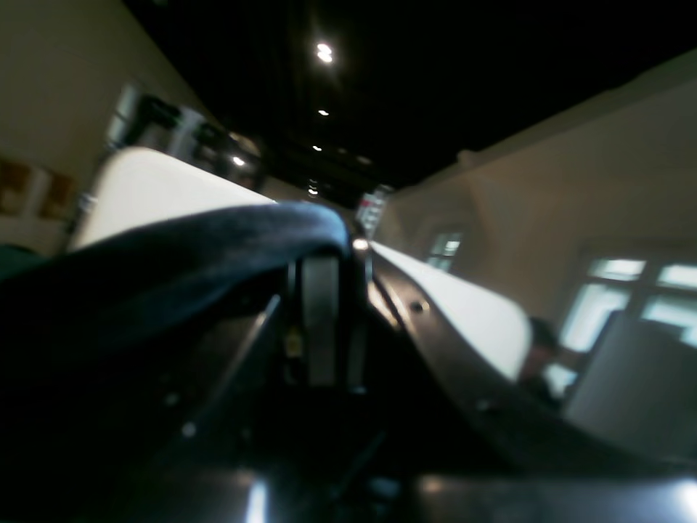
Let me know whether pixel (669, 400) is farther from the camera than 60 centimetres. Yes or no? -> Yes.
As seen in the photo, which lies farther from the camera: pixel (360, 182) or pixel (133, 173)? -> Pixel (360, 182).
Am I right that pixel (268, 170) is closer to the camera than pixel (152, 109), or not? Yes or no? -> No.
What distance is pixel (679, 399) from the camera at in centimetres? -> About 96 centimetres.
